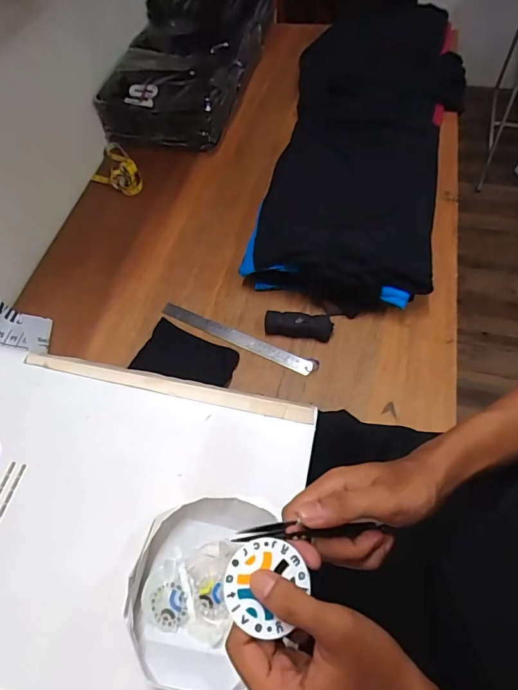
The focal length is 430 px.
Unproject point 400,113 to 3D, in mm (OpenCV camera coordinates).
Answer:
(379, -622, 1155)

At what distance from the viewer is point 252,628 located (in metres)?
0.276

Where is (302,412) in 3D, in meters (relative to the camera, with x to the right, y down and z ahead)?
(0.059, 0.092, 0.583)

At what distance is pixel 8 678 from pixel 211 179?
0.997 meters

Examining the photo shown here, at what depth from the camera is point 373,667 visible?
26.3cm

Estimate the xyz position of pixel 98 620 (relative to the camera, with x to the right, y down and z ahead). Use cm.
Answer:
(-17.9, 30.7, 47.9)

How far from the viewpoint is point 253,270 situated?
0.830 metres

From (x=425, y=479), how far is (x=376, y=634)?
0.370ft

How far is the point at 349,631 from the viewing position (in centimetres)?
26.5

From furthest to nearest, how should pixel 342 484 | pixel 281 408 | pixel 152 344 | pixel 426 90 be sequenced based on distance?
pixel 426 90 → pixel 152 344 → pixel 281 408 → pixel 342 484

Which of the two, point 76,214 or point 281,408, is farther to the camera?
point 76,214

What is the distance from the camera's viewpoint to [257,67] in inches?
47.90

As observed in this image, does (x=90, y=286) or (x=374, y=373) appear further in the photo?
(x=90, y=286)

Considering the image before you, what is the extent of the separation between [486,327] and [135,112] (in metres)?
1.468

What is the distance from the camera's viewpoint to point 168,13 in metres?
1.208

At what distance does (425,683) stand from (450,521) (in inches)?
8.09

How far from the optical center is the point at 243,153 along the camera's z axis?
1.080m

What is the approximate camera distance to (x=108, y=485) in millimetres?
547

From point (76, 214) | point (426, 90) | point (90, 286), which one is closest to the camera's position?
point (90, 286)

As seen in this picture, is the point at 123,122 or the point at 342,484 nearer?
the point at 342,484

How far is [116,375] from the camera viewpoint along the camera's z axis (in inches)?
24.46

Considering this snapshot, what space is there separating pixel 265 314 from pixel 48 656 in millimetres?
594

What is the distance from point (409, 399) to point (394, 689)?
0.540 meters
